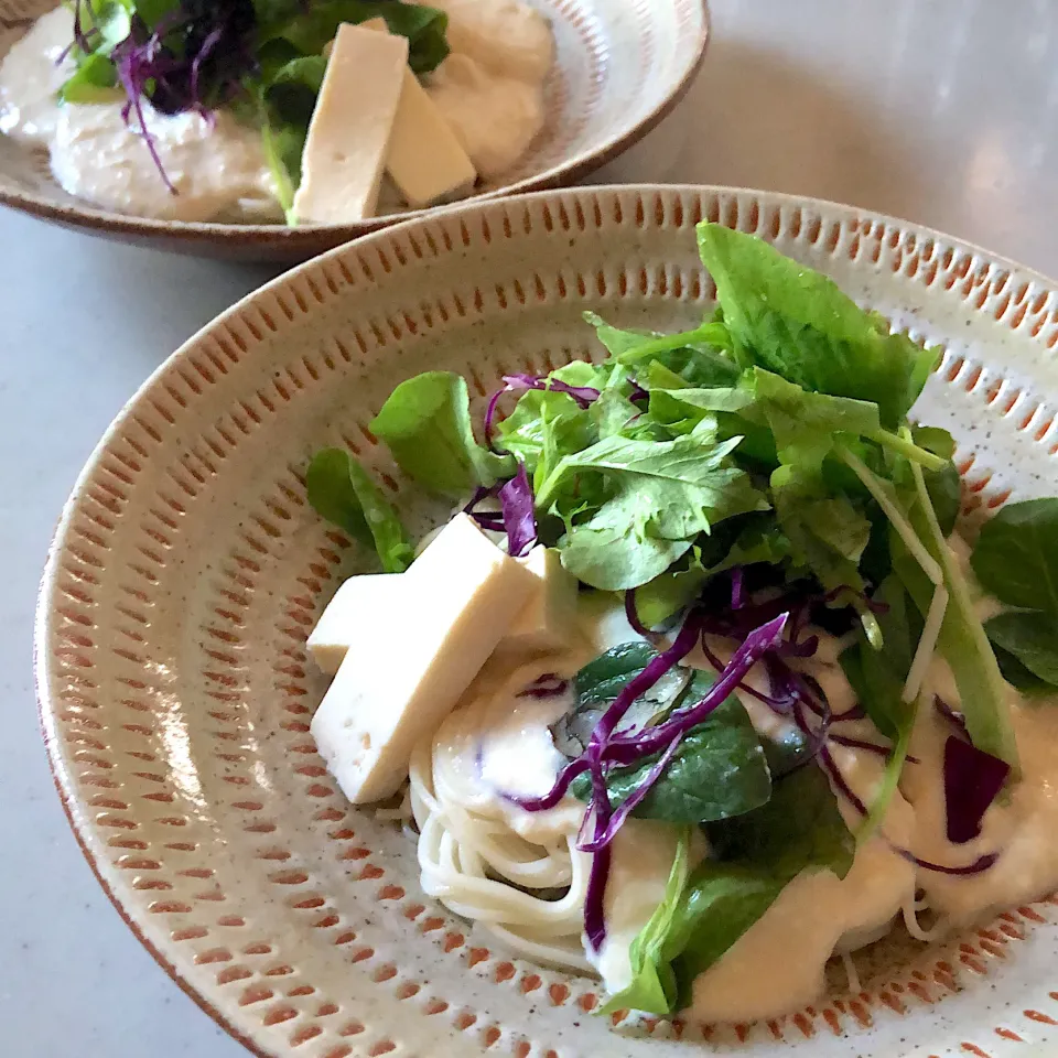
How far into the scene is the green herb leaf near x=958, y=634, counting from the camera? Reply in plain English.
The green herb leaf near x=958, y=634 sits 27.9 centimetres from the camera.
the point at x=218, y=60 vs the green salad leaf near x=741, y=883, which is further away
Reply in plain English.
Of the point at x=218, y=60 and the green salad leaf near x=741, y=883, the one with the larger depth is the point at x=218, y=60.
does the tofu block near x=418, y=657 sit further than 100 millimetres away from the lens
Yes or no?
yes
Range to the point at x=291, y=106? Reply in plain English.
Measured from the camera, the point at x=291, y=106 is 40.9 centimetres away.
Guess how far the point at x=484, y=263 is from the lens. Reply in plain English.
The camera sees the point at x=484, y=263 at a depth of 33.7 centimetres.
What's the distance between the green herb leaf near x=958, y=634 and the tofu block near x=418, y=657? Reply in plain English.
Going straight from the green herb leaf near x=958, y=634 to the tofu block near x=418, y=657 covers 9.6 centimetres.
